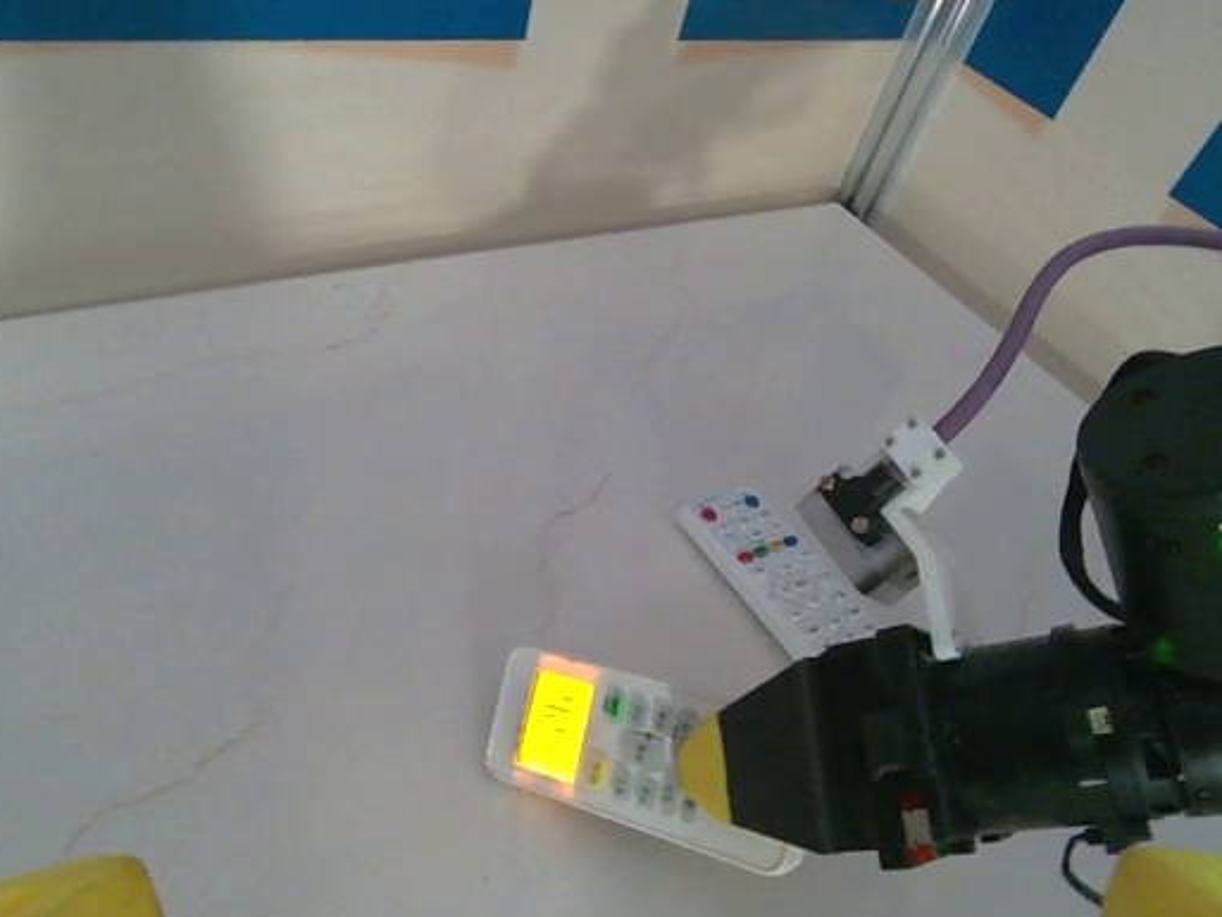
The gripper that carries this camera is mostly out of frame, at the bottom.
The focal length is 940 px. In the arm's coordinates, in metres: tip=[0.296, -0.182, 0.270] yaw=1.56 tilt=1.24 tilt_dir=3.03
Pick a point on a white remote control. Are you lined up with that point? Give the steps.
White remote control: at (601, 744)
Where the gripper would land if lowered straight down: below the picture
Error right in the picture ≈ 0.044 m
Error up in the picture ≈ 0.153 m
Picture right, in the arm's axes = (cos(yaw), sin(yaw)) = (cos(1.56), sin(1.56)) = (0.011, 1.000)
Picture up, in the arm's axes = (-sin(yaw), cos(yaw)) = (-1.000, 0.011)
Move = error right * picture right + error up * picture up = 0.044 * (0.011, 1.000) + 0.153 * (-1.000, 0.011) = (-0.153, 0.046) m
Goal = tip + move = (0.296, -0.182) + (-0.153, 0.046) = (0.143, -0.136) m
Length of the move = sqrt((-0.153)^2 + 0.046^2) = 0.160 m
Lined up (within 0.02 m)? 0.160 >= 0.02, so no
